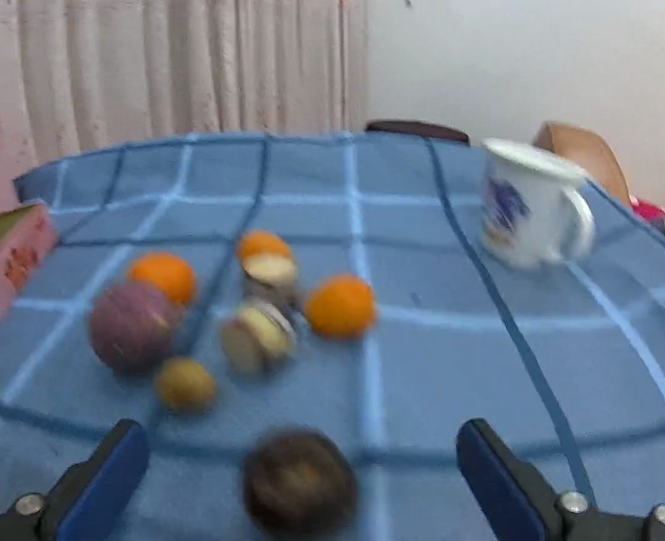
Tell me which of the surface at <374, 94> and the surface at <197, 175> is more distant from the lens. the surface at <374, 94>
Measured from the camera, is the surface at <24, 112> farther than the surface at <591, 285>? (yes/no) yes
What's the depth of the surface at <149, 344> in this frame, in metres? ~0.172 metres
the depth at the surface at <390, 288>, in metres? ~0.266 metres
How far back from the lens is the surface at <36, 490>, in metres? ~0.112 metres
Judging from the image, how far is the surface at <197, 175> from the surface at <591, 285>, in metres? ~0.447 metres
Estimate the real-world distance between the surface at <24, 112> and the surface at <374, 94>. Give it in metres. ~2.218 metres
